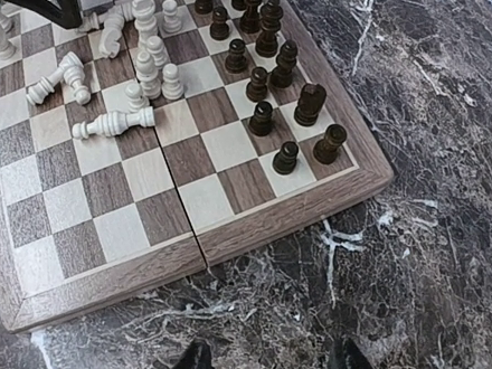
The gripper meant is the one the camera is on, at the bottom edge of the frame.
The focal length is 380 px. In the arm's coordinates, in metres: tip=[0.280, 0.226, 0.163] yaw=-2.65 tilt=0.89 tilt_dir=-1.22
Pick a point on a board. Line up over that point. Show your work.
Board: at (100, 219)
Where the gripper would land: (232, 338)
Gap right in the picture ≈ -0.088 m
Gap up in the picture ≈ 0.070 m
Picture right, in the arm's axes = (cos(yaw), sin(yaw)) = (cos(-2.65), sin(-2.65)) = (-0.882, -0.472)
Picture up, in the arm's axes = (-sin(yaw), cos(yaw)) = (0.472, -0.882)
Move = gap right * picture right + gap up * picture up = -0.088 * (-0.882, -0.472) + 0.070 * (0.472, -0.882) = (0.111, -0.020) m
Goal = tip + move = (0.280, 0.226) + (0.111, -0.020) = (0.391, 0.206) m
Distance to move = sqrt(0.111^2 + (-0.020)^2) = 0.113 m
Lined up already (within 0.02 m)? 0.113 >= 0.02, so no
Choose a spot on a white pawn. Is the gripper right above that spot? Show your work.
White pawn: at (172, 87)
Where the gripper would land: (232, 338)
Gap right in the picture ≈ -0.049 m
Gap up in the picture ≈ 0.162 m
Picture right, in the arm's axes = (cos(yaw), sin(yaw)) = (cos(-2.65), sin(-2.65)) = (-0.882, -0.472)
Picture up, in the arm's axes = (-sin(yaw), cos(yaw)) = (0.472, -0.882)
Move = gap right * picture right + gap up * picture up = -0.049 * (-0.882, -0.472) + 0.162 * (0.472, -0.882) = (0.120, -0.120) m
Goal = tip + move = (0.280, 0.226) + (0.120, -0.120) = (0.400, 0.106) m
Distance to move = sqrt(0.120^2 + (-0.120)^2) = 0.170 m
Lined up (within 0.02 m)? 0.170 >= 0.02, so no
